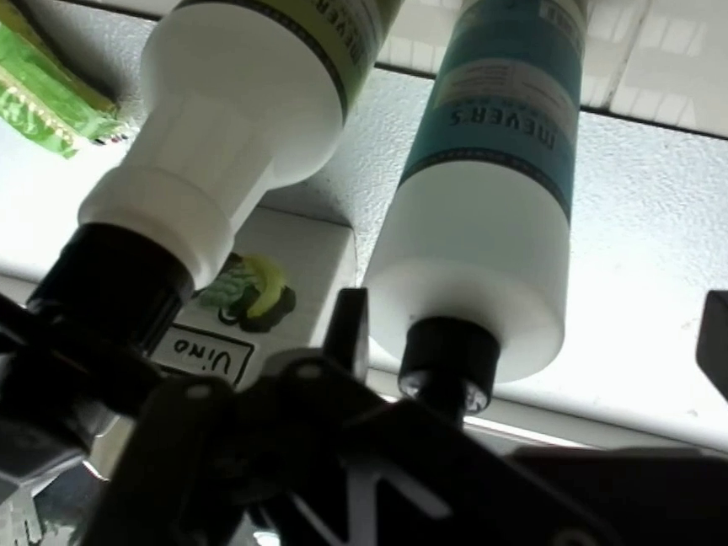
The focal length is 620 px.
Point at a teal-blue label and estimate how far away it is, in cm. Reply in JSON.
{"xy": [496, 141], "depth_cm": 19.5}
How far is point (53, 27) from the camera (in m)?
0.353
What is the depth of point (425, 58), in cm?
32.0
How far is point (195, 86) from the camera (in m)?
0.199
